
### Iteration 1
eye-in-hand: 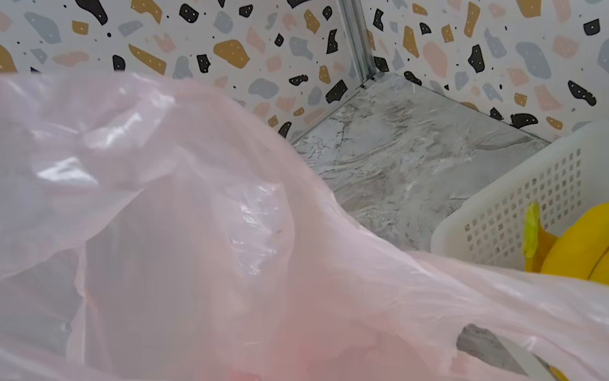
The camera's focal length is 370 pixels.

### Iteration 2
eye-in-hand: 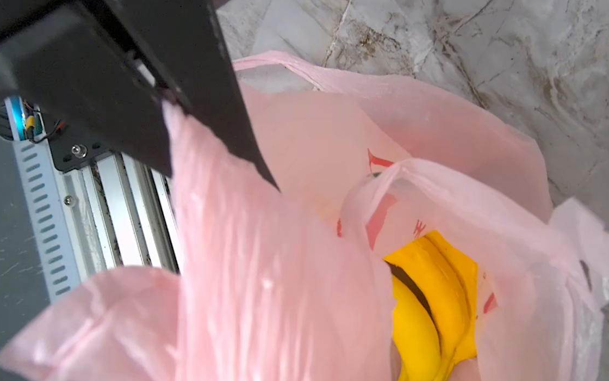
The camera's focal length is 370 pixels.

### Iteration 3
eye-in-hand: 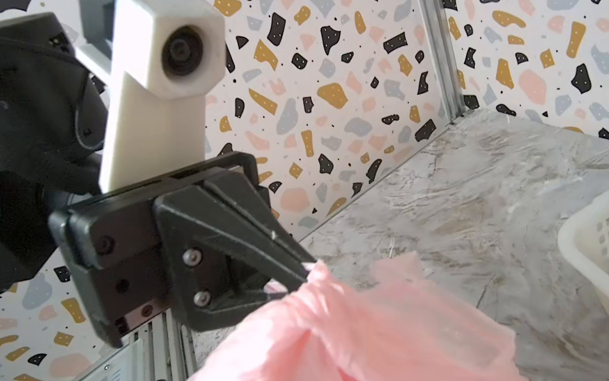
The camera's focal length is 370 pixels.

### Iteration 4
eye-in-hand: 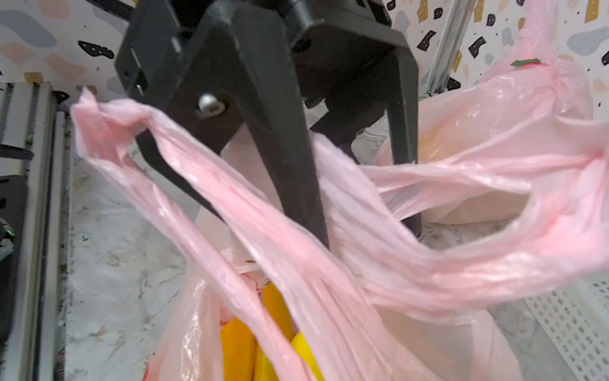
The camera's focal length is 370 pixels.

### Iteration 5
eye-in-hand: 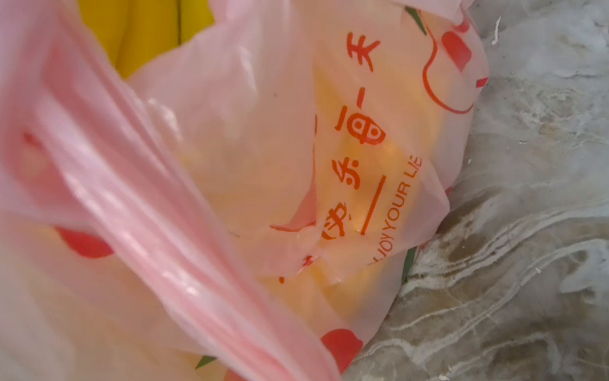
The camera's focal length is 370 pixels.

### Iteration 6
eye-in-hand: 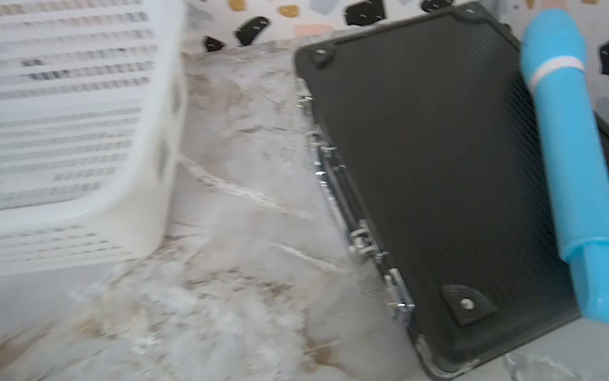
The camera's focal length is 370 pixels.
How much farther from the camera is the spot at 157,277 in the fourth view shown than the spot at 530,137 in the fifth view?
21 centimetres.
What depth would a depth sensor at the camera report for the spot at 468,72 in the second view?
36 centimetres.
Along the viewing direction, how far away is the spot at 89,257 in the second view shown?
42 centimetres.
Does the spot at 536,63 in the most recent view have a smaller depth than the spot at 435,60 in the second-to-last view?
No.
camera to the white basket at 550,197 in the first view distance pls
39 centimetres.
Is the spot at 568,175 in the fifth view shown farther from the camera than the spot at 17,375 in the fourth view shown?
No.
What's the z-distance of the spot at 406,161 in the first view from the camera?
59 centimetres.
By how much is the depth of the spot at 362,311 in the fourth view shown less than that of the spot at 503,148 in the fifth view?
9 centimetres.
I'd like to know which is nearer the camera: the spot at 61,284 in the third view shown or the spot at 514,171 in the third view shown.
The spot at 514,171 in the third view shown.
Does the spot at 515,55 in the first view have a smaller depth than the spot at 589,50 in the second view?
No.
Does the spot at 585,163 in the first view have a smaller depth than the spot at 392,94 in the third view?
Yes.
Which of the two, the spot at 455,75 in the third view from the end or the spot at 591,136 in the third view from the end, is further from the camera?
The spot at 455,75 in the third view from the end.
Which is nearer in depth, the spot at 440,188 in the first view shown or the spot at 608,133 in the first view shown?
The spot at 608,133 in the first view shown.
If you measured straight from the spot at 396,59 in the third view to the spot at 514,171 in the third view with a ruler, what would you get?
33 centimetres.
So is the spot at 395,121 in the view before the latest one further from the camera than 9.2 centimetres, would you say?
Yes.
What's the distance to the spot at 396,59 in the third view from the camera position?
75 centimetres.
